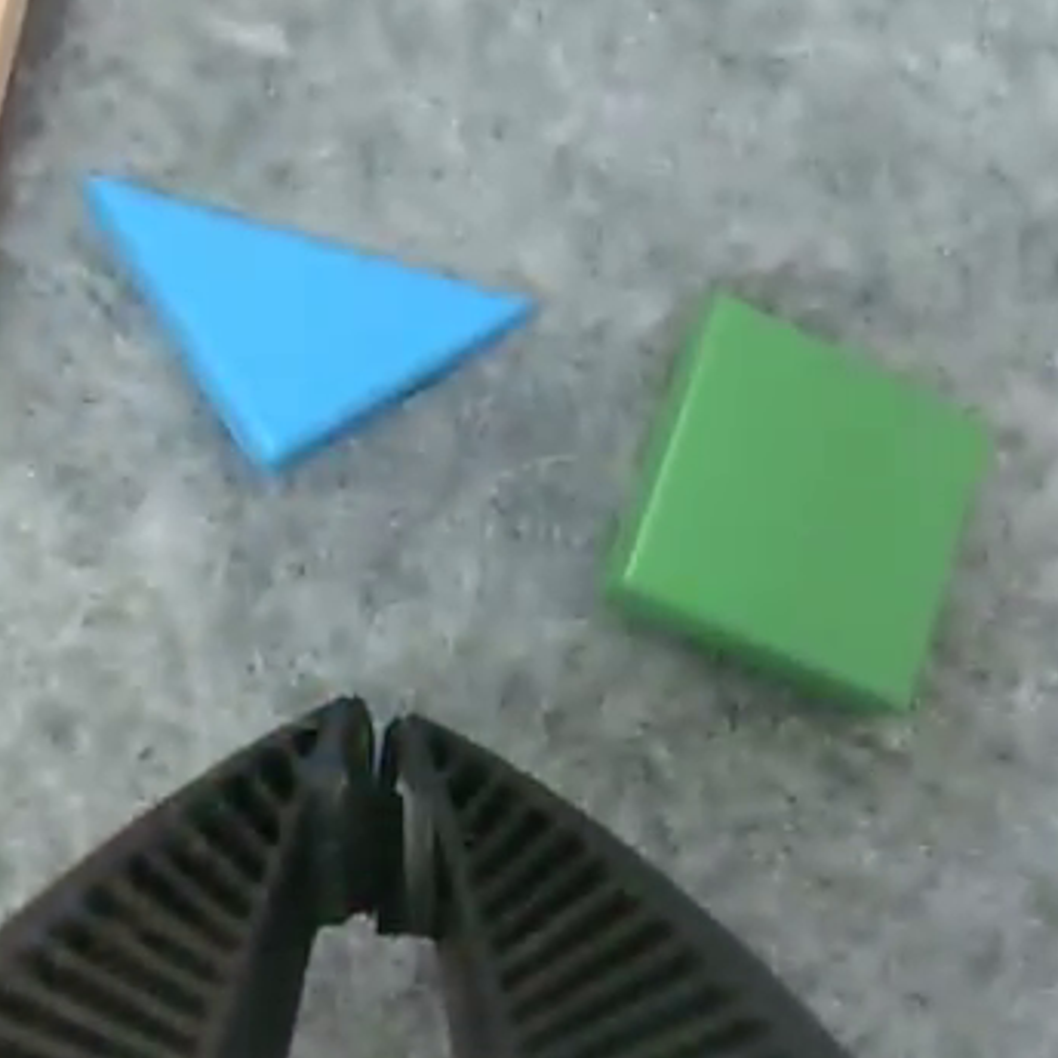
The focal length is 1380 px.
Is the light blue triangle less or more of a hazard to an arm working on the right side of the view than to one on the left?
Less
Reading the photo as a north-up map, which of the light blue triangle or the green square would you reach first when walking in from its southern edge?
The green square
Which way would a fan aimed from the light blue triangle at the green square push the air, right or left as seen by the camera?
Right
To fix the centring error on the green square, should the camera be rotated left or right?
Right
